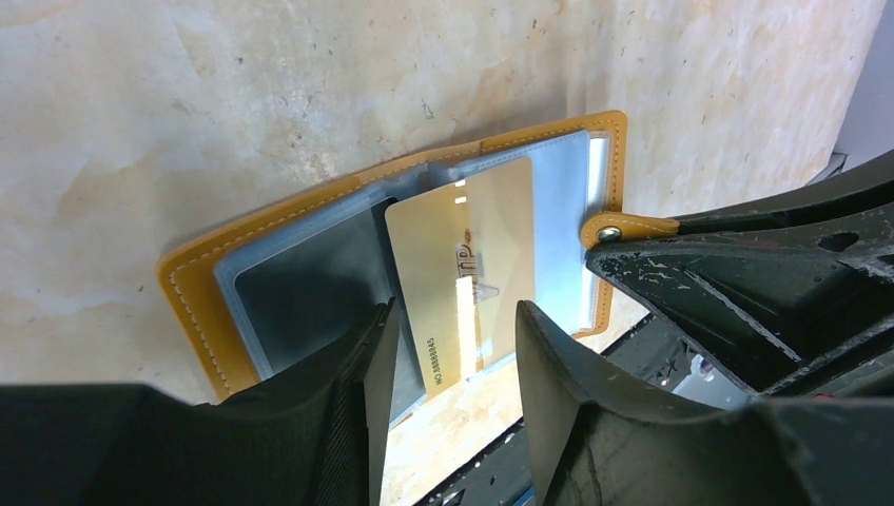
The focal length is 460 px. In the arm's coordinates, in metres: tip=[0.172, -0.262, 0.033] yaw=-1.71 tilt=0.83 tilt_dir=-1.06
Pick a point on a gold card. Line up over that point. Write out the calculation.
Gold card: pixel (461, 229)
Going straight down, the gripper lands at: (435, 301)
Gap right in the image: about 0.009 m
Gap up in the image: about 0.024 m
Image right, in the arm's axes = (cos(yaw), sin(yaw)) = (cos(-1.71), sin(-1.71)) = (-0.139, -0.990)
Image up, in the arm's axes = (-sin(yaw), cos(yaw)) = (0.990, -0.139)
Move = gap right * image right + gap up * image up = 0.009 * (-0.139, -0.990) + 0.024 * (0.990, -0.139) = (0.023, -0.012) m
New position = tip + move = (0.172, -0.262) + (0.023, -0.012) = (0.195, -0.274) m
Distance to move = sqrt(0.023^2 + (-0.012)^2) = 0.026 m
Lined up already (within 0.02 m)? 0.026 >= 0.02, so no
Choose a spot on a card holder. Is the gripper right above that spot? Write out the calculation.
Card holder: pixel (199, 269)
Going straight down, the gripper lands at: (435, 301)
Gap right in the image: about -0.066 m
Gap up in the image: about 0.028 m
Image right, in the arm's axes = (cos(yaw), sin(yaw)) = (cos(-1.71), sin(-1.71)) = (-0.139, -0.990)
Image up, in the arm's axes = (-sin(yaw), cos(yaw)) = (0.990, -0.139)
Move = gap right * image right + gap up * image up = -0.066 * (-0.139, -0.990) + 0.028 * (0.990, -0.139) = (0.037, 0.061) m
New position = tip + move = (0.172, -0.262) + (0.037, 0.061) = (0.209, -0.201) m
Distance to move = sqrt(0.037^2 + 0.061^2) = 0.071 m
Lined up (within 0.02 m)? 0.071 >= 0.02, so no
